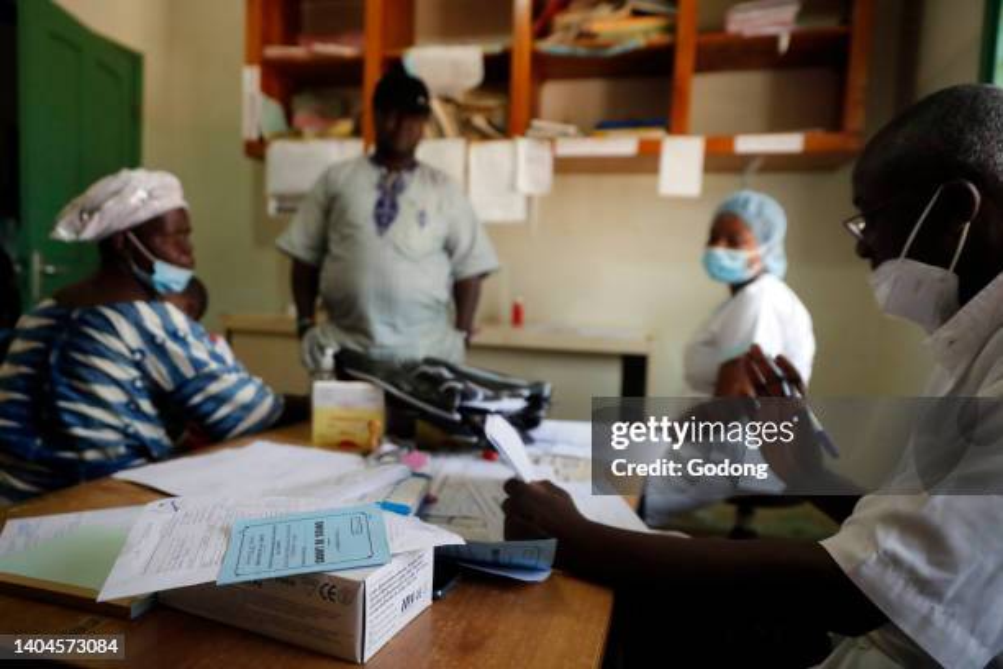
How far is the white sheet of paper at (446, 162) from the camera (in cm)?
242.6
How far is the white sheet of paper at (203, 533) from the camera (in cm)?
54.3
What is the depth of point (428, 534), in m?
0.576
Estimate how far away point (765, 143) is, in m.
2.167
